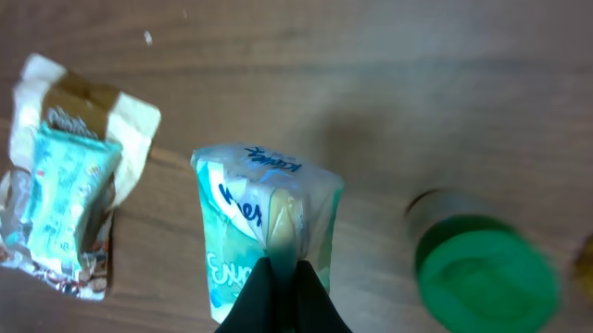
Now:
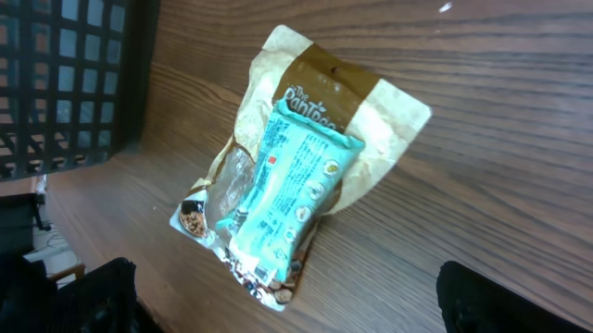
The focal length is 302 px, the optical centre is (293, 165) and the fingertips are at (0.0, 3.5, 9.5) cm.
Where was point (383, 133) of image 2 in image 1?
[131, 134]
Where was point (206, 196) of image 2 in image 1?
[1, 221]
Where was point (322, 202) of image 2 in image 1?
[96, 197]
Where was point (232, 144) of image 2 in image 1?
[12, 168]
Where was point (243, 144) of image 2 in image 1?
[21, 165]
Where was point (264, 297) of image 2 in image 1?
[82, 292]
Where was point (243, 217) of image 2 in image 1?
[28, 227]
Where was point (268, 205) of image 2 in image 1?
[49, 211]
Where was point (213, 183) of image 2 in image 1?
[6, 207]
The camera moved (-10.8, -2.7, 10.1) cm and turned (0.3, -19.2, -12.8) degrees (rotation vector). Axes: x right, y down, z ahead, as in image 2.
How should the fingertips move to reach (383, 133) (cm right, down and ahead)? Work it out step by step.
In image 1: (131, 134)
Lens distortion: small
Without the rotation = (131, 134) rotated by (-0.3, 19.2, 12.8) degrees = (254, 118)
Parallax in x = 254 - 383 = -129 px
Pixels from centre = 254 - 293 = -39 px
Depth = (focal length * move right - pixels from centre * move ahead) / parallax = (302 * (-10.8) - (-39) * 10.1) / (-129) = (-3261.6 - (-393.9)) / (-129) = -2867.7 / (-129) = 22.2 cm
Right of the camera = (x - centre x) * depth / focal length = (383 - 293) * 22.2 / 302 = 6.6 cm
Down from the camera = (y - centre y) * depth / focal length = (133 - 165) * 22.2 / 302 = -2.4 cm
Offset = (right, down, depth) - fingertips = (6.6, -2.4, 22.2) - (0.0, 3.5, 9.5) = (6.6, -5.9, 12.7) cm
Between the fingers? no
